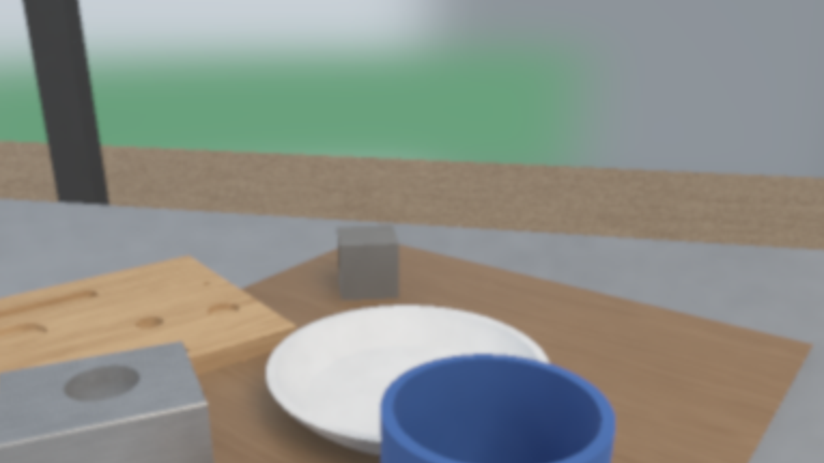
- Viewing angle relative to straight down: 72 deg
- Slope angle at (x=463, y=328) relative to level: 50 deg
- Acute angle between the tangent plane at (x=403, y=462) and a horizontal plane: 90 deg
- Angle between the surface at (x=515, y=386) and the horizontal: 89 deg
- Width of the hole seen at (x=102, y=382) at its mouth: 29 millimetres
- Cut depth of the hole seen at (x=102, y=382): 7 millimetres
